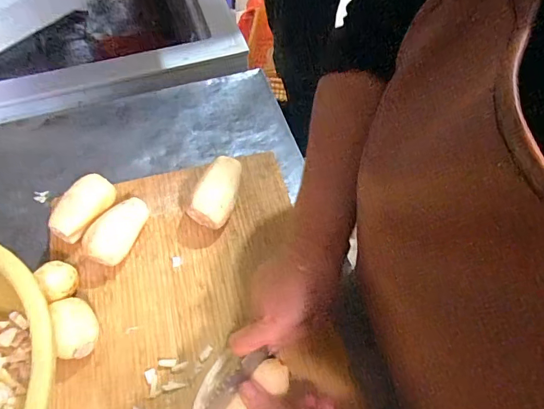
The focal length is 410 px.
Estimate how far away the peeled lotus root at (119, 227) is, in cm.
48.9
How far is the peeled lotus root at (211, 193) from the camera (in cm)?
51.4
